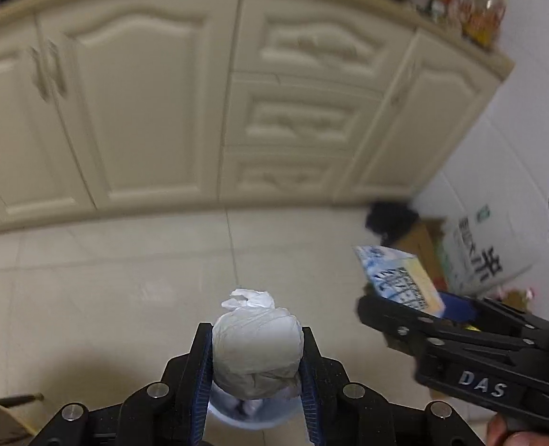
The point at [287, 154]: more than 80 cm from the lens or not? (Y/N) N.
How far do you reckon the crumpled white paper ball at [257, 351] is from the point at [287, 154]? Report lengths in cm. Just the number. 54.4
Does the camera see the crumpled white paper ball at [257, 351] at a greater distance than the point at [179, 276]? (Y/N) N.
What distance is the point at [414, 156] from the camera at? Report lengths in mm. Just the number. 648
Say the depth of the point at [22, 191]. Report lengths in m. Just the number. 0.514
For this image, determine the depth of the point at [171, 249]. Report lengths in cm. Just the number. 85.7
